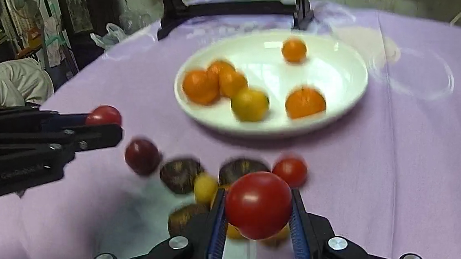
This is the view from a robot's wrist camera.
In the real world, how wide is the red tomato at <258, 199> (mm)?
28
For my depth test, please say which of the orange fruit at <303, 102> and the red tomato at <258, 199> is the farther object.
orange fruit
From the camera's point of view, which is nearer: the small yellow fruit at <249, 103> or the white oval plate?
small yellow fruit
